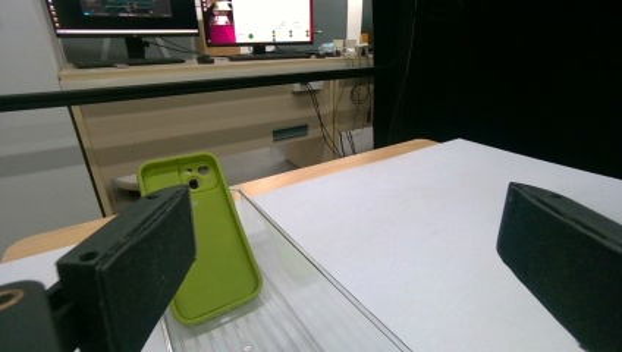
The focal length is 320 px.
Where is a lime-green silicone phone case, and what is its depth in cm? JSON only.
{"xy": [220, 285], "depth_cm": 27.2}
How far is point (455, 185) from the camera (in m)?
0.497
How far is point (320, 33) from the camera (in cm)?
419.2
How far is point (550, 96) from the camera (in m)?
1.130
